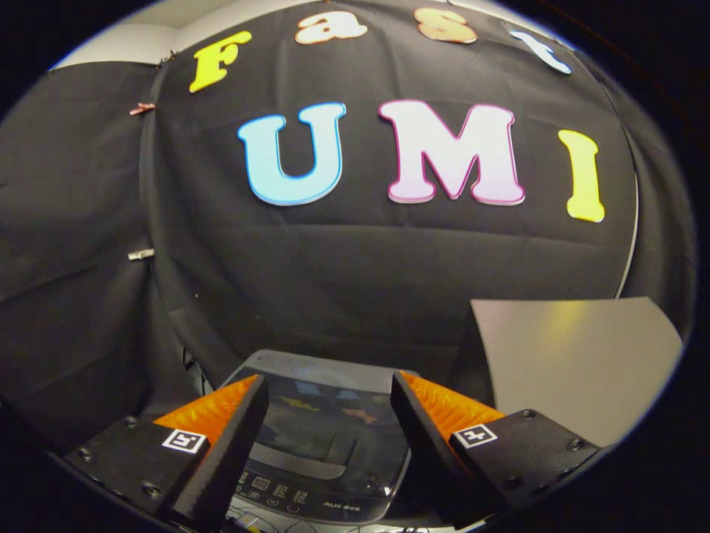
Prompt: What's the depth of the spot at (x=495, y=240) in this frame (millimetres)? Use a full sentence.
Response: Relative to the camera, the spot at (x=495, y=240) sits at a depth of 578 mm.

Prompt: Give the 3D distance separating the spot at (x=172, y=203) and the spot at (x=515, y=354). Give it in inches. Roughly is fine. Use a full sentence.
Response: The segment joining the spot at (x=172, y=203) and the spot at (x=515, y=354) has a length of 42 in.

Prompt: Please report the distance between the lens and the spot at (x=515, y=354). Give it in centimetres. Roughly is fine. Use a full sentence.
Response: Looking through the camera, the spot at (x=515, y=354) is about 19 cm away.

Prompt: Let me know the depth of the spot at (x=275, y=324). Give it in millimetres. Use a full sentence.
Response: From the viewpoint of this photo, the spot at (x=275, y=324) is 814 mm away.

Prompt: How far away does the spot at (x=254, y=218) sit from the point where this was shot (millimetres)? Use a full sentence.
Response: The spot at (x=254, y=218) sits 708 mm from the camera.

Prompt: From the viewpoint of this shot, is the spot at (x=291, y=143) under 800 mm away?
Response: yes

